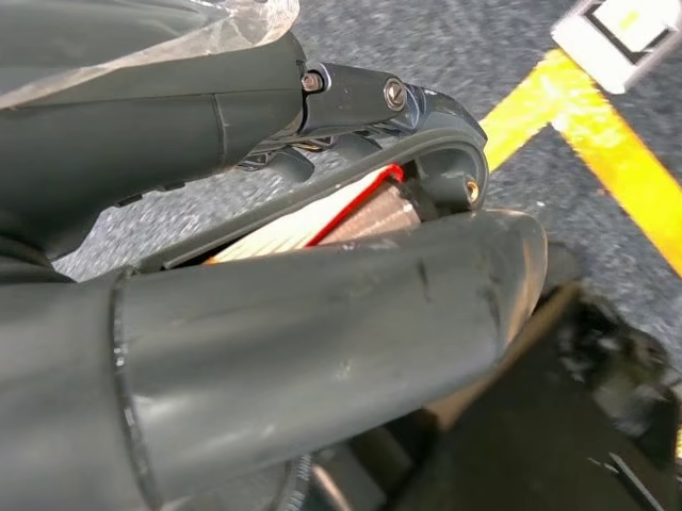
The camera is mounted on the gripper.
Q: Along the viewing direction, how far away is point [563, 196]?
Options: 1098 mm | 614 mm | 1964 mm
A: 614 mm
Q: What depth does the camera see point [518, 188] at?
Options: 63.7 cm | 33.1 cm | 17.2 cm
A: 63.7 cm
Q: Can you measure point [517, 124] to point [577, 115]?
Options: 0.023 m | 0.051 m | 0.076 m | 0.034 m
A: 0.076 m
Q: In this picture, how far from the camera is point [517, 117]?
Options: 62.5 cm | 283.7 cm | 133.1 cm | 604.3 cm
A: 62.5 cm
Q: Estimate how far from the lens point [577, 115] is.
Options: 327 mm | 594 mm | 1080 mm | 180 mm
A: 594 mm
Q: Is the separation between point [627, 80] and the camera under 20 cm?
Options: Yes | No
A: No
